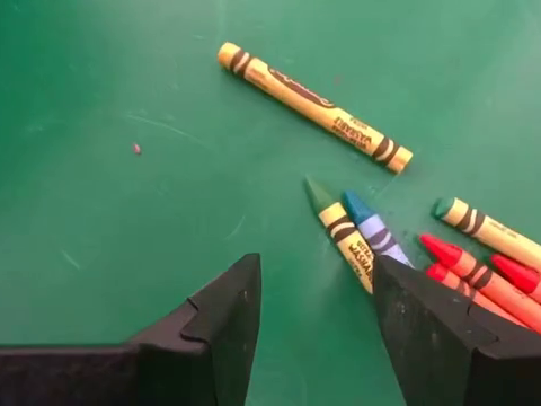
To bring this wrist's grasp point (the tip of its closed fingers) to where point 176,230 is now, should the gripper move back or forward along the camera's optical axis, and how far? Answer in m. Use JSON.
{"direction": "forward", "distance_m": 0.019}

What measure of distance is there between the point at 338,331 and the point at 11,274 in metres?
0.113

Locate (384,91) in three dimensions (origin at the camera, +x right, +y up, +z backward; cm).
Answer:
(4.2, 4.1, -13.3)

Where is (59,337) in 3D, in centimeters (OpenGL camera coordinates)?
(-7.0, -4.5, -12.3)

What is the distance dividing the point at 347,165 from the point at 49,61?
4.68 inches

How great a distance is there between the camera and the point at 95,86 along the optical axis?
0.454 ft

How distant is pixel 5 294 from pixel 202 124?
89mm

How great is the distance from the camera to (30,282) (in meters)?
0.126

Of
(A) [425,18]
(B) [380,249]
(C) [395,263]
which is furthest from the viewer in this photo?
(A) [425,18]

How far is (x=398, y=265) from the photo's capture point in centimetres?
9.5

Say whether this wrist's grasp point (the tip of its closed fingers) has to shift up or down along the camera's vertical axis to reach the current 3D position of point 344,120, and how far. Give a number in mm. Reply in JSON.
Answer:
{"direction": "up", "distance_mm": 49}

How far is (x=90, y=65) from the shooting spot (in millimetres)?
140

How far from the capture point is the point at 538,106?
130mm

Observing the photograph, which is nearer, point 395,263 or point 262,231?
point 395,263

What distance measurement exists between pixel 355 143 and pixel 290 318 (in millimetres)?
64

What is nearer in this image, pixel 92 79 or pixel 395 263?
pixel 395 263

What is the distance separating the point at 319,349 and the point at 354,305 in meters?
0.018

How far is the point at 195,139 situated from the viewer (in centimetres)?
13.3

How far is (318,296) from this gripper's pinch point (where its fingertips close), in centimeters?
1.7

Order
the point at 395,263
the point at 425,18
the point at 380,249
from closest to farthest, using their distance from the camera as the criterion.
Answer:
the point at 395,263
the point at 380,249
the point at 425,18

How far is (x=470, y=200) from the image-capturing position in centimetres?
12.5

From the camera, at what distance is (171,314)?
69 millimetres

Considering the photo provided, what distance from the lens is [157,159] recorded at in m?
0.132

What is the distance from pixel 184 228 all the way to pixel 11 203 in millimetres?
62

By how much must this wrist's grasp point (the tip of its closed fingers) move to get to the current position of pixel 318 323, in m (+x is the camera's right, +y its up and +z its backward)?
(0.001, -0.020, -0.011)

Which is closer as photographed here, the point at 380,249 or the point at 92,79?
the point at 380,249

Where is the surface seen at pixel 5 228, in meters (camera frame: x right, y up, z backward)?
(-0.093, -0.009, -0.130)
